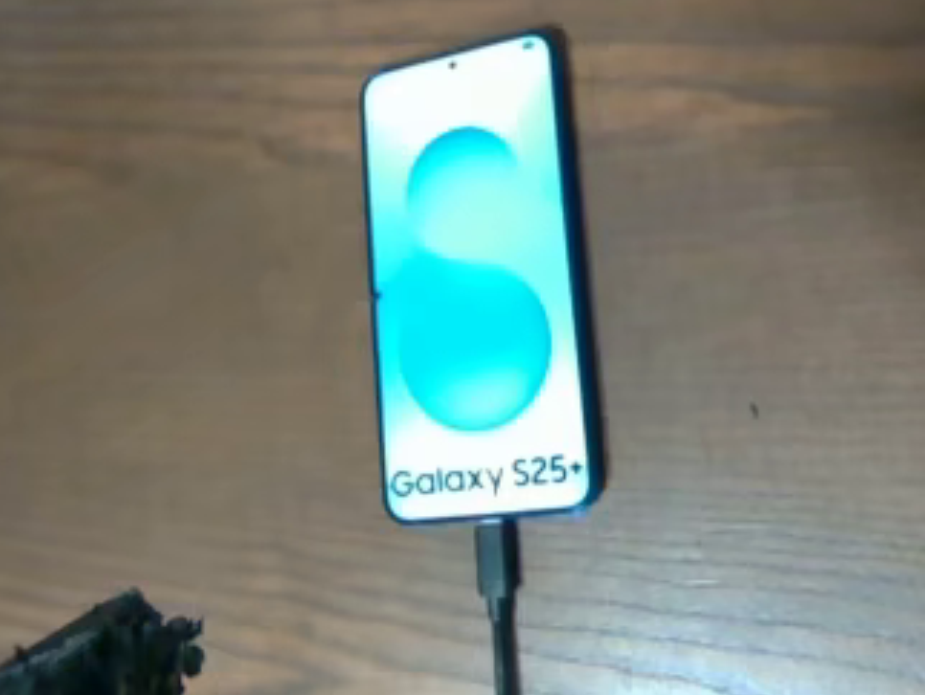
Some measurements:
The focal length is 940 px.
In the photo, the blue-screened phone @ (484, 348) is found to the left of the gripper.
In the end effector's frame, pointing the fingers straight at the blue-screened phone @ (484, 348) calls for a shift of 0.038 m to the left and 0.063 m down.
